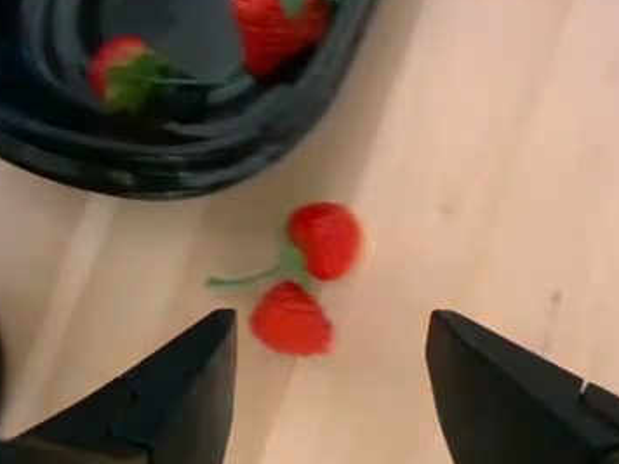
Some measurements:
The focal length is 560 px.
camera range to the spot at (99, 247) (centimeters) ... 20.6
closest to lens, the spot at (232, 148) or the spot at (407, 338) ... spot at (232, 148)
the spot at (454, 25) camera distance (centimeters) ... 20.4
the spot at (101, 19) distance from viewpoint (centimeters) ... 21.4
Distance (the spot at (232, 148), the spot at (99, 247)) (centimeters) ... 8.2
